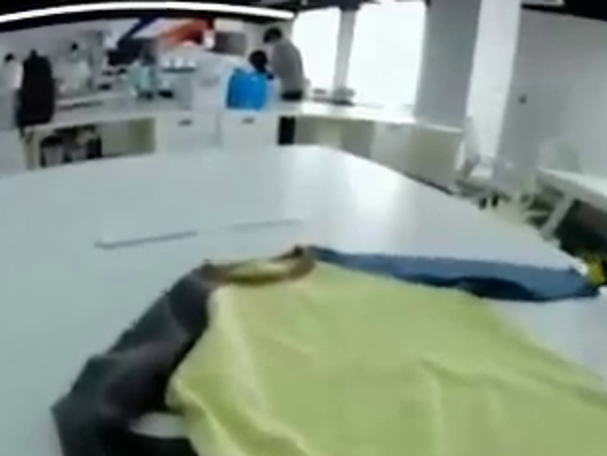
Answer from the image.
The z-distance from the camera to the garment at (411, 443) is 23.8 centimeters.
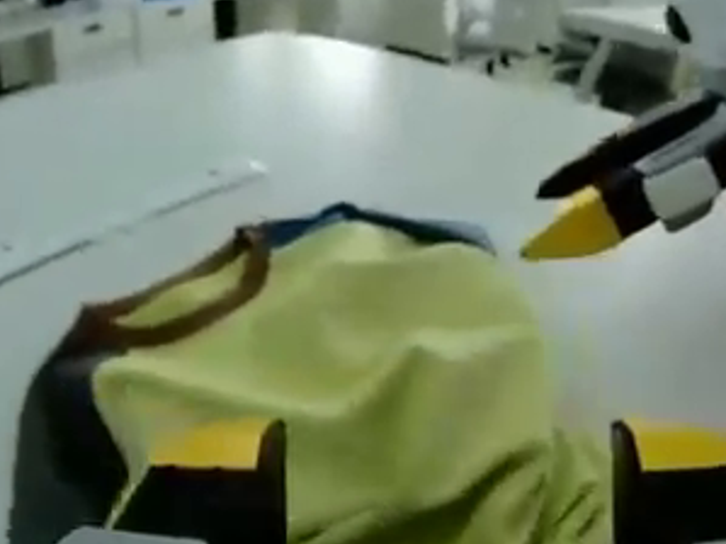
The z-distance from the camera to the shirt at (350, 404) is 17.0 centimeters.
